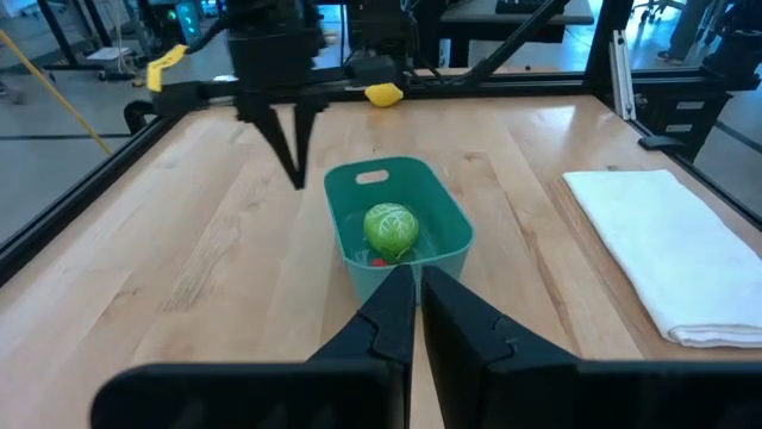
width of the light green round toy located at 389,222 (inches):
1.9
